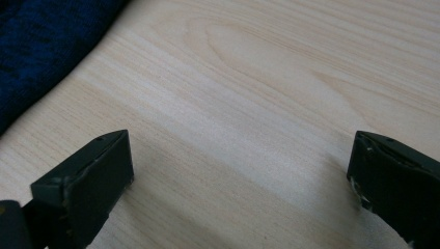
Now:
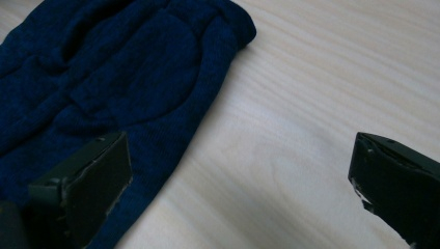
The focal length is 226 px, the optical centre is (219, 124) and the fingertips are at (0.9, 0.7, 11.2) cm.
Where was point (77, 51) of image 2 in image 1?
out of view
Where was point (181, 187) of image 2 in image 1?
[101, 60]
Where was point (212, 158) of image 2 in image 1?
[139, 33]
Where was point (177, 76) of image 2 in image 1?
out of view
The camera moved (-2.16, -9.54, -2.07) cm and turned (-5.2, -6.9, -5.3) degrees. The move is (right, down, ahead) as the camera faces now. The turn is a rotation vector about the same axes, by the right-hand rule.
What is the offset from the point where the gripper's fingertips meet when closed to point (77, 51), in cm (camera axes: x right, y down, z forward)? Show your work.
In image 1: out of view, so can't triangulate
Estimated depth ≈ 19.0 cm
Right of the camera ≈ -12.1 cm
Down from the camera ≈ -6.2 cm
Offset = (right, down, depth) - fingertips = (-12.1, -6.2, 19.0) - (0.9, 0.7, 11.2) = (-13.0, -6.9, 7.8) cm
Would closing now pinch that exact spot? no
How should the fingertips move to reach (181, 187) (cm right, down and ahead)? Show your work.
In image 1: (101, 60)
Lens distortion: small
With the camera's turn undone = (101, 60) rotated by (5.2, 6.9, 5.3) degrees = (138, 32)
Parallax in y = 32 - 187 = -155 px
Pixels from centre = 32 - 124 = -92 px
Depth = (focal length * move down - pixels from centre * move ahead) / parallax = (226 * (-9.54) - (-92) * (-2.07)) / (-155) = (-2156.04 - 190.44) / (-155) = -2346.48 / (-155) = 15.1 cm
Right of the camera = (x - centre x) * depth / focal length = (181 - 219) * 15.1 / 226 = -2.5 cm
Down from the camera = (y - centre y) * depth / focal length = (187 - 124) * 15.1 / 226 = 4.2 cm
Offset = (right, down, depth) - fingertips = (-2.5, 4.2, 15.1) - (0.9, 0.7, 11.2) = (-3.4, 3.5, 3.9) cm
Would closing now pinch that exact spot? no
